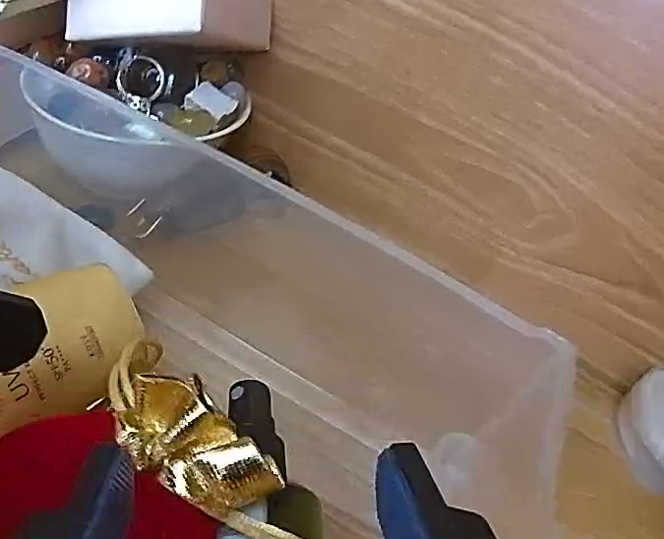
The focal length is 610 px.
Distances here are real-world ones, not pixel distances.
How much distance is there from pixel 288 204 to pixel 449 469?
0.113 meters

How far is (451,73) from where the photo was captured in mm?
271

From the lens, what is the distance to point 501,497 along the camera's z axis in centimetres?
16.3

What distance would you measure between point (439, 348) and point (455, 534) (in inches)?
4.75

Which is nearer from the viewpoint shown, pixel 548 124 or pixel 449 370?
pixel 449 370

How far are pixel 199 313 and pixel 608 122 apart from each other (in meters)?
0.203

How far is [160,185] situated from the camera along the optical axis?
0.222 meters

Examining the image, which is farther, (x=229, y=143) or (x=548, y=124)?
(x=229, y=143)

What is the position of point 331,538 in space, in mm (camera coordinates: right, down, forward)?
(1, 91, 193)

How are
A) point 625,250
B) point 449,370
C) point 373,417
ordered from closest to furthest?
point 449,370
point 373,417
point 625,250

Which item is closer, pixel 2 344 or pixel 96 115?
pixel 2 344

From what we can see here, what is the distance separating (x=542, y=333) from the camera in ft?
0.624

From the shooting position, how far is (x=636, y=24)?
0.746ft

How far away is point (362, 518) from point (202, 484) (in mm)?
92

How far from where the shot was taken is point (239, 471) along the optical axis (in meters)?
0.134

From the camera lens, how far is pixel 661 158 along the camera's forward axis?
0.252 meters

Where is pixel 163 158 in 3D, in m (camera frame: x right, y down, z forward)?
(-0.060, -0.041, 0.212)

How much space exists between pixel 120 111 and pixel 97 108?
1.2cm

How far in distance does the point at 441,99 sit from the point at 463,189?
0.046m

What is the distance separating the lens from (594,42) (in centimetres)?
23.9

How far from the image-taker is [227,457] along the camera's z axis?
0.134m

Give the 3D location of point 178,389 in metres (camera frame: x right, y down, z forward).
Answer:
(-0.036, 0.028, 0.138)

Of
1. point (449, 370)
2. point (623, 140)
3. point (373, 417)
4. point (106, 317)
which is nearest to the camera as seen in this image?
point (106, 317)
